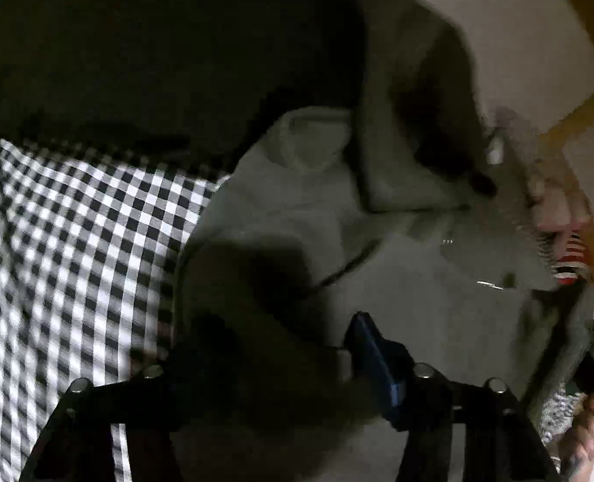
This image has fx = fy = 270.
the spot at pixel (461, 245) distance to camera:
27.3cm
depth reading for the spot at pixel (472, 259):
27.8cm
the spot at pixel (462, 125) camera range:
24.5cm
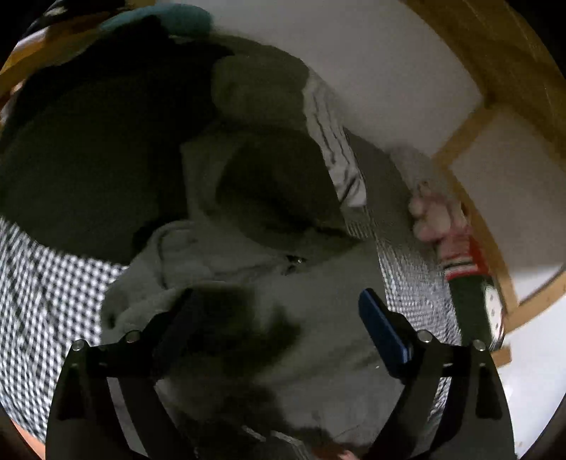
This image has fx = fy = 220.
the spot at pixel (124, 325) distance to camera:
17.4cm
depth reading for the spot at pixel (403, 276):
47.5cm
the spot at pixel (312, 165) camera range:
36.2cm
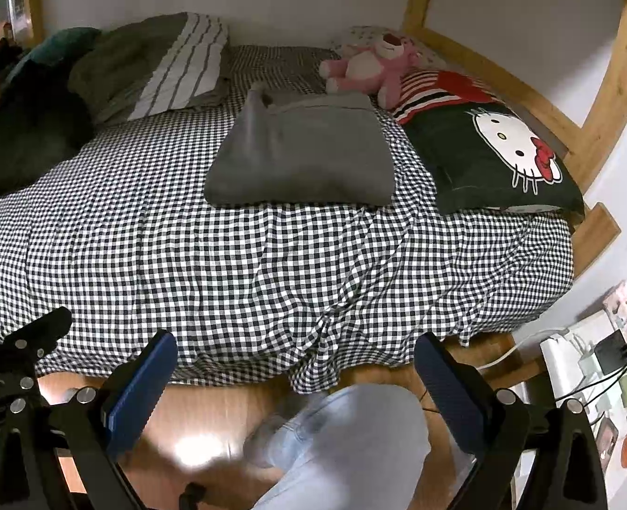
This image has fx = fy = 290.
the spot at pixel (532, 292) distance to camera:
47.3cm
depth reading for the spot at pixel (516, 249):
47.4cm
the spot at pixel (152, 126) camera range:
58.4cm
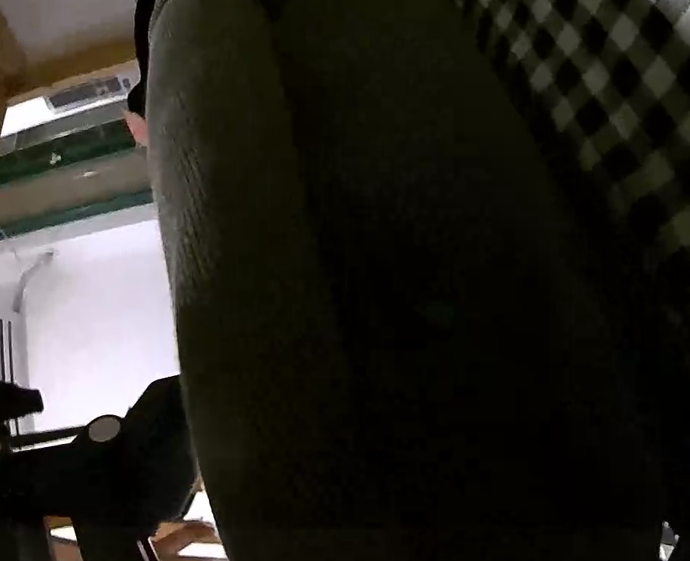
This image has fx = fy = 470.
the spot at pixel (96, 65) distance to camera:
113.3cm
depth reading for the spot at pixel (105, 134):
176.7cm
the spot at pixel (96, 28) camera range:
108.8cm
